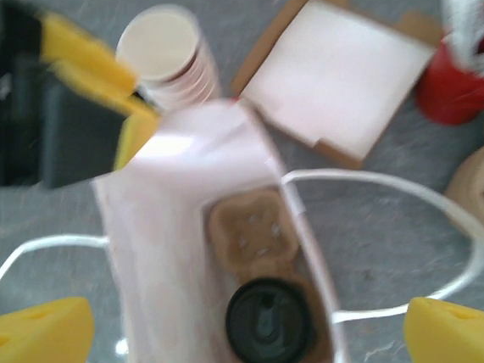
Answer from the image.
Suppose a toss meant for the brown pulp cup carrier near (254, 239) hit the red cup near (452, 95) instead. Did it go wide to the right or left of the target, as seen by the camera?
right
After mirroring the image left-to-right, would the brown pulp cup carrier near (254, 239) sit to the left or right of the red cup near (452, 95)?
right
